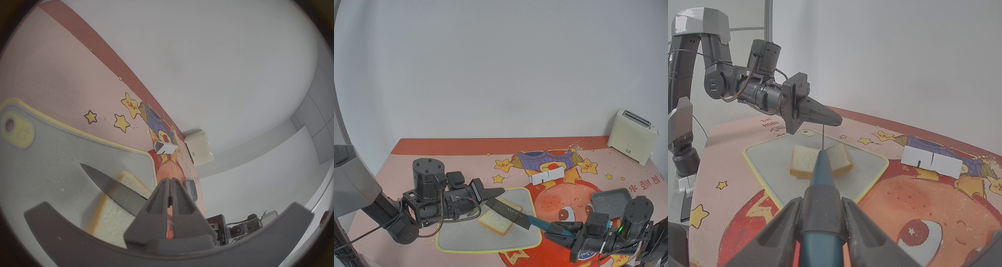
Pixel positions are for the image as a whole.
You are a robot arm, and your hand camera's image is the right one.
- Distance from camera: which is greater, the spot at (915,53) or the bread at (803,160)?
- the spot at (915,53)
- Determine whether the spot at (924,170) is positioned at a distance of less than 18 inches from the camera.
- yes
- what is distance of the spot at (722,204) to the camera
Roughly is fine. Say it as you would aloud.
- five inches
- What's the distance to the spot at (775,148) from the camera position? Roughly is fine. Say it as you would aloud.
- eleven inches
